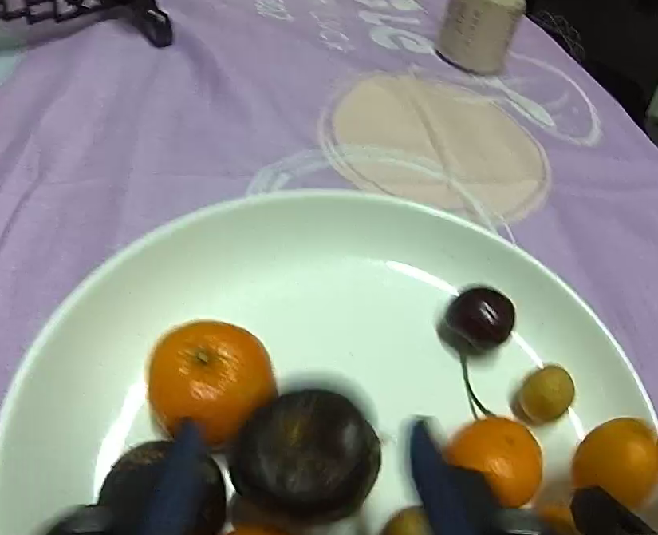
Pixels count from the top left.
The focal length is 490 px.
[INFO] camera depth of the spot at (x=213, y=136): 28.8 cm.
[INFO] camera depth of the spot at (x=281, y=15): 41.6 cm.
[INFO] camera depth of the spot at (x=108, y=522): 7.1 cm.
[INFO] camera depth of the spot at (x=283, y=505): 12.0 cm.
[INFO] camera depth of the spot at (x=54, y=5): 33.3 cm.
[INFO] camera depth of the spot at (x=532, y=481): 15.2 cm.
